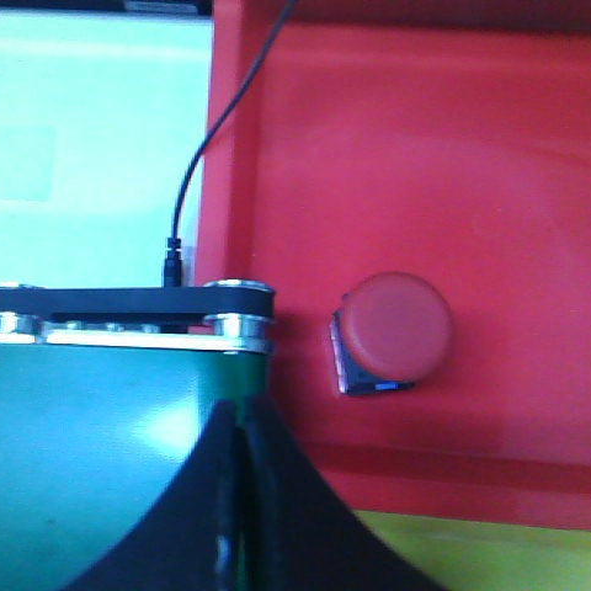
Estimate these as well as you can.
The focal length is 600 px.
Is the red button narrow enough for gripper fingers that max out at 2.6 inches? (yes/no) yes
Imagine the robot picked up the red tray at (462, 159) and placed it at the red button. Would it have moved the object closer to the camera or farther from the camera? closer
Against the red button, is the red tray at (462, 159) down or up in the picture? up
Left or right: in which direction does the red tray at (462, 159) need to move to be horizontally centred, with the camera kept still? left
